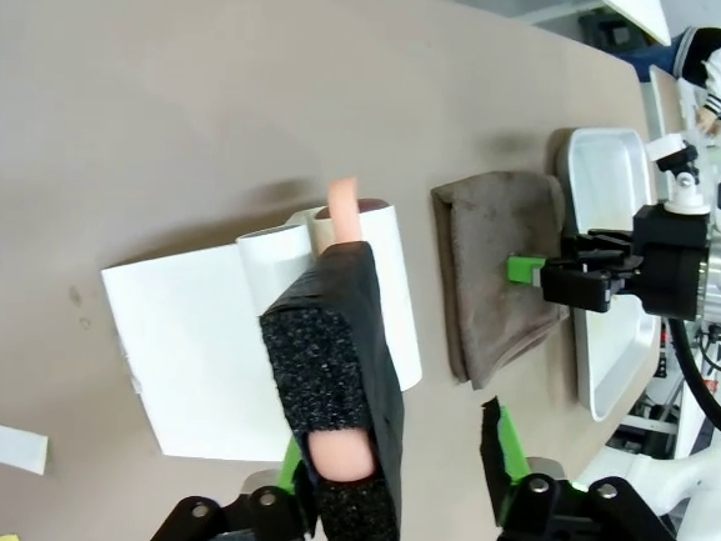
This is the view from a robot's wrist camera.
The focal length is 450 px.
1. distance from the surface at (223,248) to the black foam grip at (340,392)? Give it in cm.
10 centimetres
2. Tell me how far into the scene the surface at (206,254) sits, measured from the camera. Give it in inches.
7 inches
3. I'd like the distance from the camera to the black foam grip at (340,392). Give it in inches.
4 inches
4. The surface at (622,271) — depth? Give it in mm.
289 millimetres
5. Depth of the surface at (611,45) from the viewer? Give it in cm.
248 centimetres
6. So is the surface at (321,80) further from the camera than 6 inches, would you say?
Yep
